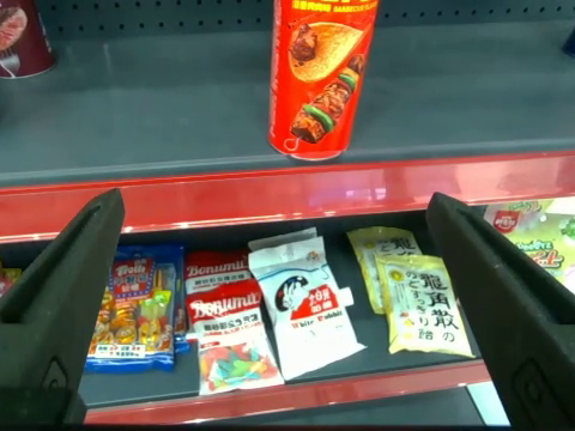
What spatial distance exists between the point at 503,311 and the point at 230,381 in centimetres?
55.1

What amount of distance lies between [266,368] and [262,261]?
0.574 ft

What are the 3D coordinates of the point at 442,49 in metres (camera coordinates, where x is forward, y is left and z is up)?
(0.502, -0.188, 0.203)

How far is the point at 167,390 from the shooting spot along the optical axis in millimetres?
561

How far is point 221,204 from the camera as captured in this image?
0.285 m

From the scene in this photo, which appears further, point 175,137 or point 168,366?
point 168,366

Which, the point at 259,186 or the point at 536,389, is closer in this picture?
the point at 536,389

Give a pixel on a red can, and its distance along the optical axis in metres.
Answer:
[322, 72], 0.253 metres

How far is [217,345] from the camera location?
0.597 metres

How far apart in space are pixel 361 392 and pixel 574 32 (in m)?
0.556

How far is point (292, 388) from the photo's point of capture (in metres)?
0.596

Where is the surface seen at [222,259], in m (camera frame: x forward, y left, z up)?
(0.699, 0.120, -0.080)

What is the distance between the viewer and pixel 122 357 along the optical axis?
0.569 metres

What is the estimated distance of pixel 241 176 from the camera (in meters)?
0.281

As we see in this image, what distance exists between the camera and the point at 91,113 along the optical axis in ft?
1.113

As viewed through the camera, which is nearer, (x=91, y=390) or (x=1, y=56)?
(x=1, y=56)

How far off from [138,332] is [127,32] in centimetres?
43.5

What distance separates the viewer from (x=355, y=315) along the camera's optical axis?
689mm
